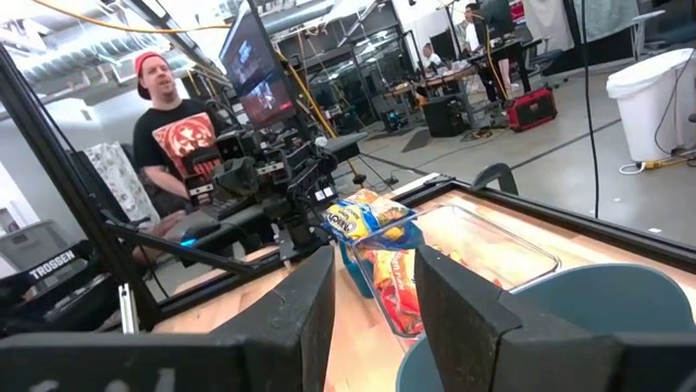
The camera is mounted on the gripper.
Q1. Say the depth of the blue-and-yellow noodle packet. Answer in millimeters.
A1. approx. 542 millimetres

